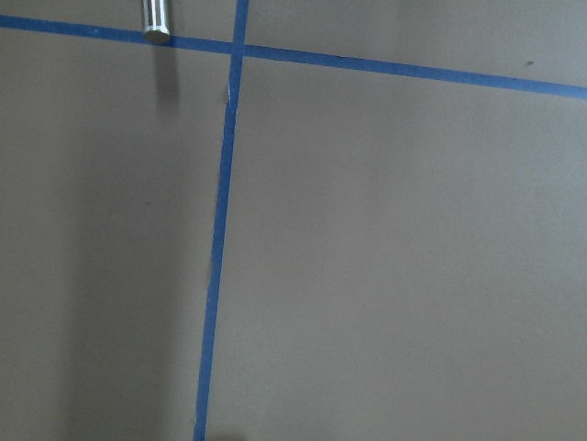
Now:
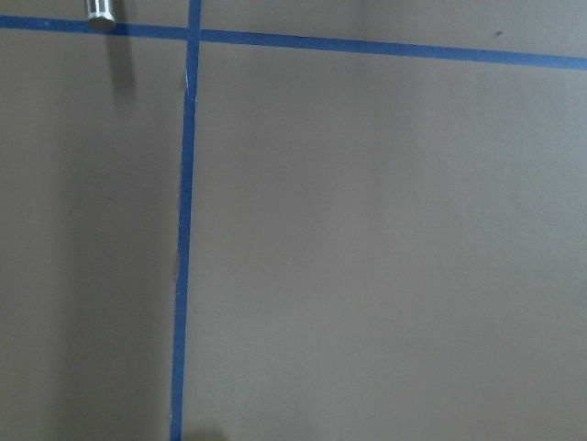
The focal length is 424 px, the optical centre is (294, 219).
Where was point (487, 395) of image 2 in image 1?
[503, 412]
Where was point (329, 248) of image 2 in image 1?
[358, 262]
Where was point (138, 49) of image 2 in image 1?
[184, 60]
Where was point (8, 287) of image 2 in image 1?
[44, 285]
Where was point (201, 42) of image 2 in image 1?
[244, 57]
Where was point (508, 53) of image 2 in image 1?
[538, 83]
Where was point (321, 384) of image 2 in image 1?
[343, 394]
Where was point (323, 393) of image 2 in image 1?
[344, 403]
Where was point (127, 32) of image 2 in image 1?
[173, 44]
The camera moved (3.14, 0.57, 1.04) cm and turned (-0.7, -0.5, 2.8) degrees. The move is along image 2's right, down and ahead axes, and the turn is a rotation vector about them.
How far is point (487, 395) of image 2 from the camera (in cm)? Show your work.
In image 1: (503, 412)
Lens distortion: small
Without the rotation = (503, 412) rotated by (0.7, 0.5, -2.8) degrees = (516, 396)
Disparity in x = 516 - 487 = 29 px
Pixels from centre = 516 - 294 = 222 px
Depth = (focal length * move right - pixels from centre * move ahead) / disparity = (424 * 3.14 - 222 * 1.04) / 29 = (1331.36 - 230.88) / 29 = 1100.48 / 29 = 37.9 cm
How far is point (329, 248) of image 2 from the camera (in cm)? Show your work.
In image 1: (358, 262)
Lens distortion: small
Without the rotation = (358, 262) rotated by (0.7, 0.5, -2.8) degrees = (364, 254)
Disparity in x = 364 - 329 = 35 px
Pixels from centre = 364 - 294 = 70 px
Depth = (focal length * move right - pixels from centre * move ahead) / disparity = (424 * 3.14 - 70 * 1.04) / 35 = (1331.36 - 72.8) / 35 = 1258.56 / 35 = 36.0 cm
